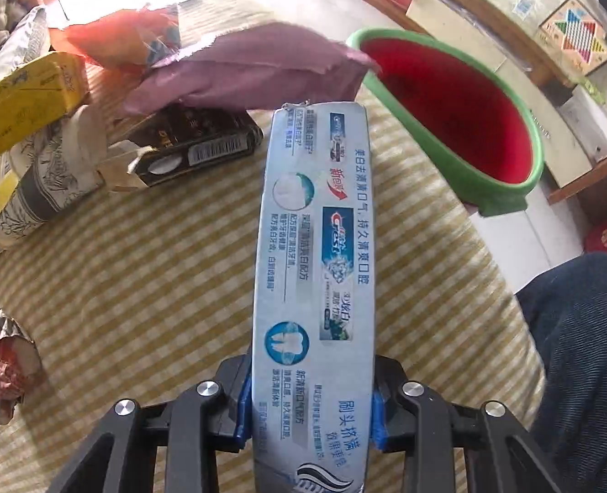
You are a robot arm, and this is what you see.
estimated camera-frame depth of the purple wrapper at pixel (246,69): 11.3 cm
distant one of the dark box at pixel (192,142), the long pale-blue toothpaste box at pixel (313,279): the dark box
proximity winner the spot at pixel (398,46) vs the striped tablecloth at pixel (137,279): the striped tablecloth at pixel (137,279)
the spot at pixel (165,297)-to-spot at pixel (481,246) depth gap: 2.5 cm
